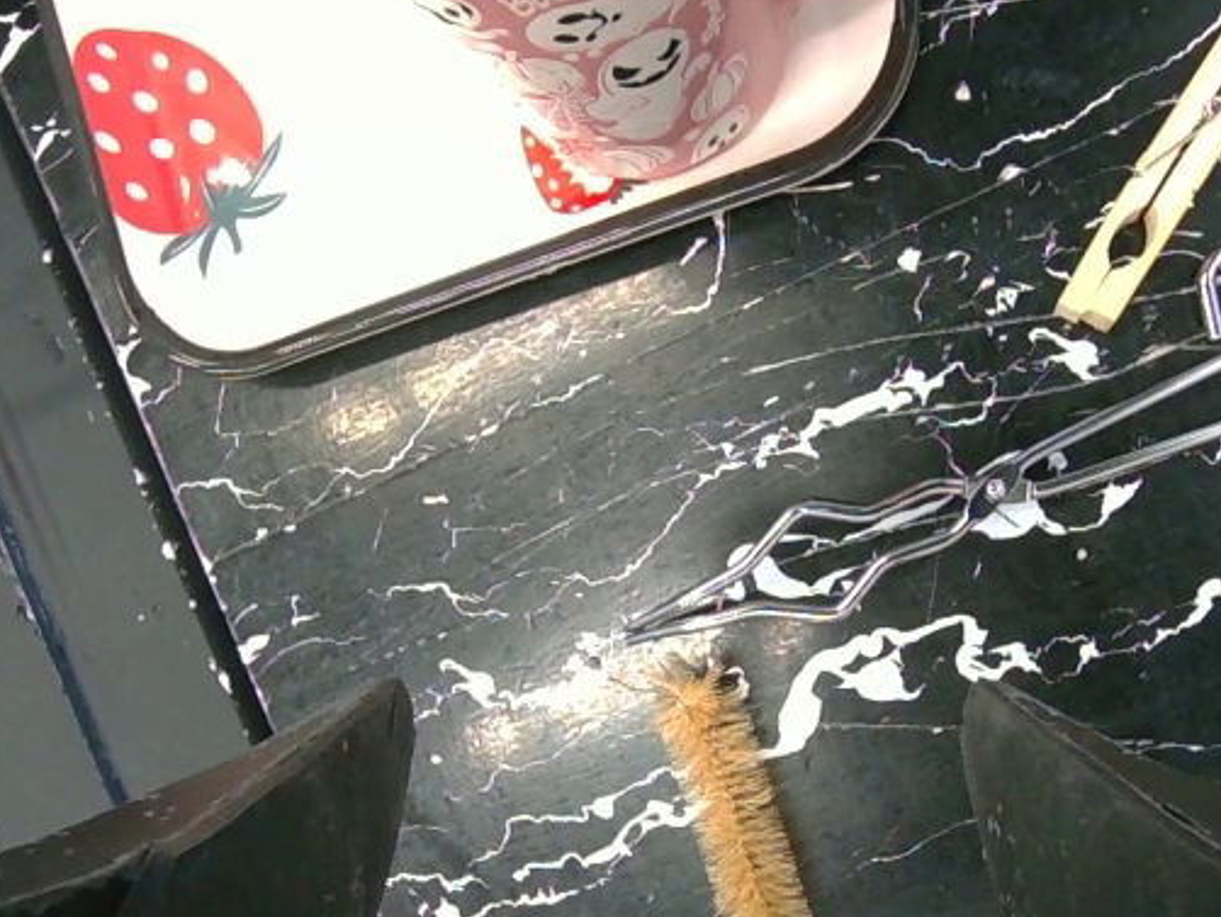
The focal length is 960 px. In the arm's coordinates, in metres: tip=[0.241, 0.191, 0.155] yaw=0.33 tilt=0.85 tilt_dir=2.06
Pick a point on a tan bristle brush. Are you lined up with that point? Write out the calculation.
Tan bristle brush: pixel (704, 718)
Going straight down, the gripper lands at: (776, 622)
Error right in the image ≈ -0.019 m
Error up in the image ≈ -0.027 m
Image right, in the arm's axes = (cos(yaw), sin(yaw)) = (cos(0.33), sin(0.33)) = (0.946, 0.324)
Image up, in the arm's axes = (-sin(yaw), cos(yaw)) = (-0.324, 0.946)
Move = error right · image right + error up · image up = -0.019 · (0.946, 0.324) + (-0.027) · (-0.324, 0.946) = (-0.009, -0.032) m
New position = tip + move = (0.241, 0.191) + (-0.009, -0.032) = (0.232, 0.159) m
Length of the move = √((-0.009)² + (-0.032)²) = 0.033 m
Lined up (within 0.02 m)? 0.033 ≥ 0.02, so no
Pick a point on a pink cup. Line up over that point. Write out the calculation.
Pink cup: pixel (645, 79)
Going straight down, the gripper lands at: (776, 622)
Error right in the image ≈ -0.022 m
Error up in the image ≈ 0.132 m
Image right, in the arm's axes = (cos(yaw), sin(yaw)) = (cos(0.33), sin(0.33)) = (0.946, 0.324)
Image up, in the arm's axes = (-sin(yaw), cos(yaw)) = (-0.324, 0.946)
Move = error right · image right + error up · image up = -0.022 · (0.946, 0.324) + 0.132 · (-0.324, 0.946) = (-0.064, 0.118) m
New position = tip + move = (0.241, 0.191) + (-0.064, 0.118) = (0.177, 0.309) m
Length of the move = √((-0.064)² + 0.118²) = 0.134 m
Lined up to begin with (within 0.02 m)? 0.134 ≥ 0.02, so no
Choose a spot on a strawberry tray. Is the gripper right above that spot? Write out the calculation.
Strawberry tray: pixel (363, 183)
Going straight down, the gripper lands at: (776, 622)
Error right in the image ≈ -0.131 m
Error up in the image ≈ 0.140 m
Image right, in the arm's axes = (cos(yaw), sin(yaw)) = (cos(0.33), sin(0.33)) = (0.946, 0.324)
Image up, in the arm's axes = (-sin(yaw), cos(yaw)) = (-0.324, 0.946)
Move = error right · image right + error up · image up = -0.131 · (0.946, 0.324) + 0.140 · (-0.324, 0.946) = (-0.169, 0.090) m
New position = tip + move = (0.241, 0.191) + (-0.169, 0.090) = (0.072, 0.281) m
Length of the move = √((-0.169)² + 0.090²) = 0.191 m
Lined up (within 0.02 m)? 0.191 ≥ 0.02, so no
